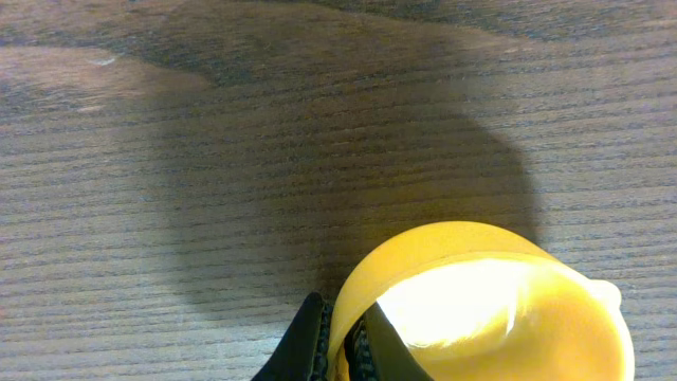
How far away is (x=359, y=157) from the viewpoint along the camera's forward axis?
8.7 centimetres

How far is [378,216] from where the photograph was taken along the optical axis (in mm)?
91

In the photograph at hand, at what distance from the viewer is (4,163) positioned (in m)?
0.090

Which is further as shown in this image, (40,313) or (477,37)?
(40,313)

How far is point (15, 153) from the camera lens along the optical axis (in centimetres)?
8.9

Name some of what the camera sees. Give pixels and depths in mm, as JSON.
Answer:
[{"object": "scoop", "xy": [497, 307], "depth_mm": 93}]

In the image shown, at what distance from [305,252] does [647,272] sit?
3.76 inches

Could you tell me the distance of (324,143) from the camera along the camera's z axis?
0.086m

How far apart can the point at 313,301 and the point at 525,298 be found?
0.184ft

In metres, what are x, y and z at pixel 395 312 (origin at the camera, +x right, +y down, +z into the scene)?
(0.015, 0.033, 0.094)

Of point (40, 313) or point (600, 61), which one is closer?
point (600, 61)

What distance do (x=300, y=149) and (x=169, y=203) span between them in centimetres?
3.9

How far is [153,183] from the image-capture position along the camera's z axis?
0.295 feet

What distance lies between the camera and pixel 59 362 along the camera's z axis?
0.107 meters

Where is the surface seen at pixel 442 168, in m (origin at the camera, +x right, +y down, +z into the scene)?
(0.026, -0.006, 0.087)

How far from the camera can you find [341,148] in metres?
0.087
